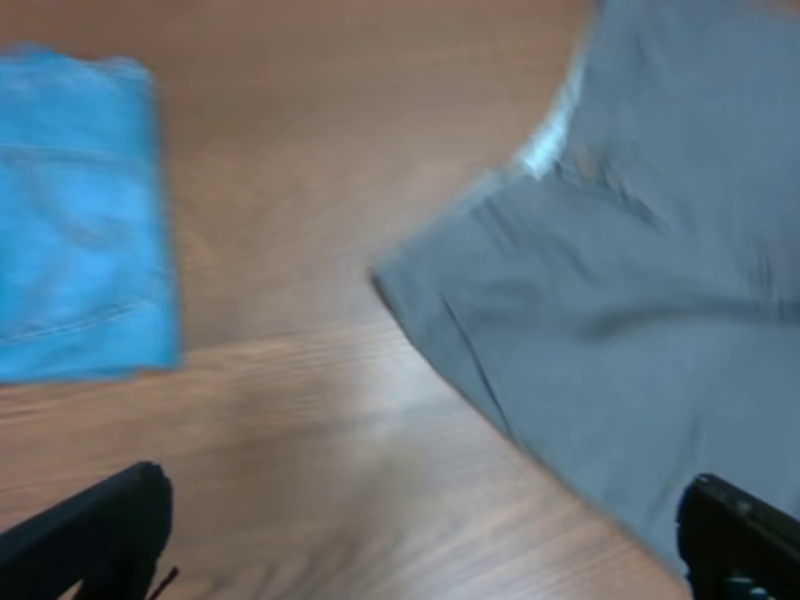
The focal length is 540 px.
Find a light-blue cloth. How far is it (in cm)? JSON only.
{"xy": [35, 280], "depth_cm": 37.4}
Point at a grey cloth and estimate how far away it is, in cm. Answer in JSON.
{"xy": [680, 300], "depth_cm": 46.9}
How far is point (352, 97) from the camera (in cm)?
46.3
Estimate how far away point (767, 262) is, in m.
0.49
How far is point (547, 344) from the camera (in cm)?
44.7
